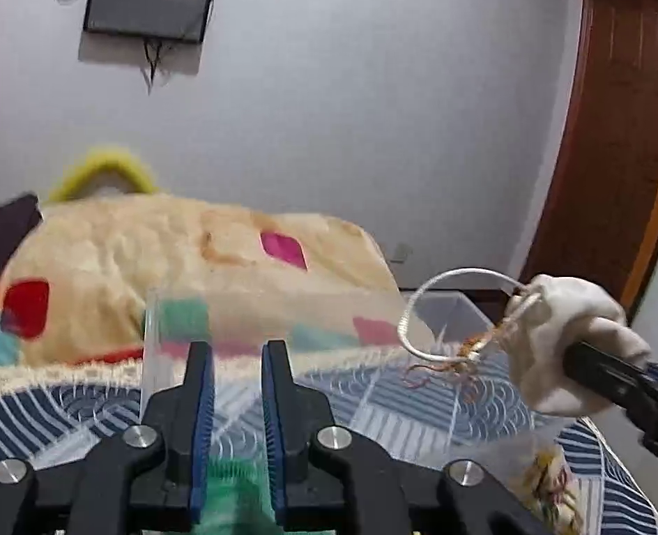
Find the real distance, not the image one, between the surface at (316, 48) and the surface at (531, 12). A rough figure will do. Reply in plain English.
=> Approximately 4 ft.
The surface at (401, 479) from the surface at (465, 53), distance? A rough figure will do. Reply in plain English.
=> Estimated: 7 ft.
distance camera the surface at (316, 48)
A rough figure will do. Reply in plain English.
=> Estimated at 5 ft.
